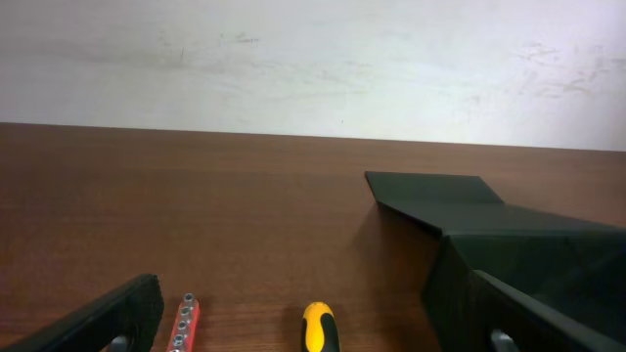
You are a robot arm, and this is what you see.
If the wrist turned the camera away from the red bit holder at pixel column 188, row 317, would it be turning right or left? right
If I push the red bit holder at pixel column 188, row 317 from its right side, will it move toward the centre or away from the centre of the photo? away from the centre
